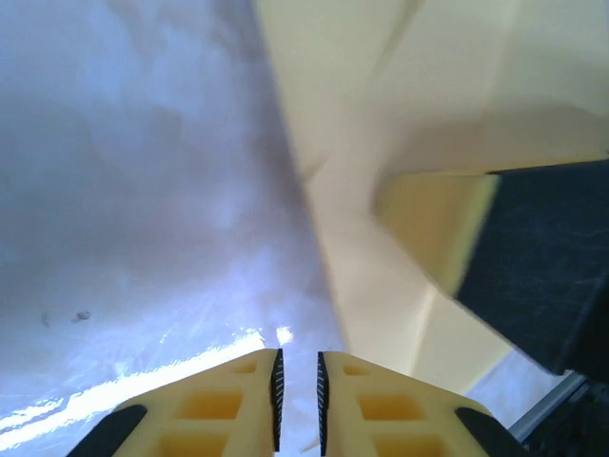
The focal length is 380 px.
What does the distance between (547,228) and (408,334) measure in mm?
141

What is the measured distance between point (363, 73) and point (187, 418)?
0.168 meters

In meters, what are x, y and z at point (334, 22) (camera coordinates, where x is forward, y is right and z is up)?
(0.171, 0.017, 0.096)

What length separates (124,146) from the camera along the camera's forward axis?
0.125 meters

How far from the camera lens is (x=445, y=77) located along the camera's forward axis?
211 mm

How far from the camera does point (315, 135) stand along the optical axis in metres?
0.171

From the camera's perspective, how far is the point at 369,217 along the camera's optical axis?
0.193m

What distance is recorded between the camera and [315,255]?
0.176 metres

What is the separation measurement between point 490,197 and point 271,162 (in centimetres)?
9.1

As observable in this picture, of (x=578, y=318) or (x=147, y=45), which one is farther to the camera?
(x=147, y=45)

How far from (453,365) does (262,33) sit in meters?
0.227

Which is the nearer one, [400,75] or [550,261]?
[550,261]

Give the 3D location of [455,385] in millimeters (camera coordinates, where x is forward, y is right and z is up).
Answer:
(251, 106, -103)

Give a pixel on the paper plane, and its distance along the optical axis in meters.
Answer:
(362, 114), 0.184 meters

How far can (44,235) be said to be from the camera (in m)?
0.114

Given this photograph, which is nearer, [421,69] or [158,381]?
[158,381]

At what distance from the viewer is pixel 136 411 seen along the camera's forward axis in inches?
2.47

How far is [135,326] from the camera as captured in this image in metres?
0.131
